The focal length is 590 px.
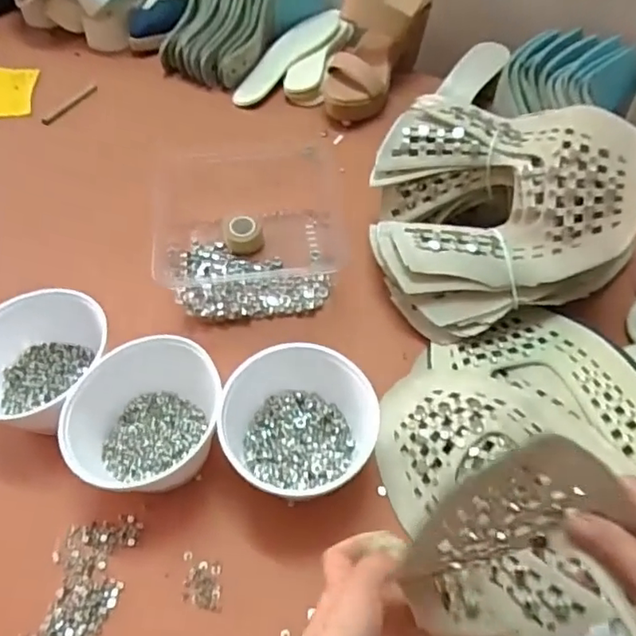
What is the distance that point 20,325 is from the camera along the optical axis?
0.57 meters

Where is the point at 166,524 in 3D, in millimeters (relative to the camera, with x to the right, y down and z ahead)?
(-129, 176, 506)

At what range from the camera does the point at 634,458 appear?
48.1 centimetres

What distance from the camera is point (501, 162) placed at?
610 mm

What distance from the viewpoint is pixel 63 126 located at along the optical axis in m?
0.82

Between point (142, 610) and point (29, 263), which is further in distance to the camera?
point (29, 263)

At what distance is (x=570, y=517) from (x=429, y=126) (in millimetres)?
424

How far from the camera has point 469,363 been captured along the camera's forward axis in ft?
1.90

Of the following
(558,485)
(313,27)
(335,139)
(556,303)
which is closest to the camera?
(558,485)

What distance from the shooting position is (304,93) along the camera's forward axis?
859 mm

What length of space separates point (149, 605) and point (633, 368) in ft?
1.50

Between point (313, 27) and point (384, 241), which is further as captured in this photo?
point (313, 27)

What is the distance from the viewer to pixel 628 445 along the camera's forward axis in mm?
490

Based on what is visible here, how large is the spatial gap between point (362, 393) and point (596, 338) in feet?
0.80

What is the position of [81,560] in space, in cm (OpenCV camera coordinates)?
(-19.5, 20.0, 48.7)

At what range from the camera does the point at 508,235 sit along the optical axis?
596 mm

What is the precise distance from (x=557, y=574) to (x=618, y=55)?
0.65 metres

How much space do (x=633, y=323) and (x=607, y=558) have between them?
351 millimetres

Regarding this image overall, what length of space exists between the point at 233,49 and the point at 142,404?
561 millimetres

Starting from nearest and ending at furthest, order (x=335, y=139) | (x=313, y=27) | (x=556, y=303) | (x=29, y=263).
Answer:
(x=556, y=303)
(x=29, y=263)
(x=335, y=139)
(x=313, y=27)

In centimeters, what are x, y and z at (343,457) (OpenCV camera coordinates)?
(2.2, 12.1, 51.0)

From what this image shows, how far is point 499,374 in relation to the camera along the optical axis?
57.7 cm

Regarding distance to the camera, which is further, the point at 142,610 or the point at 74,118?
the point at 74,118
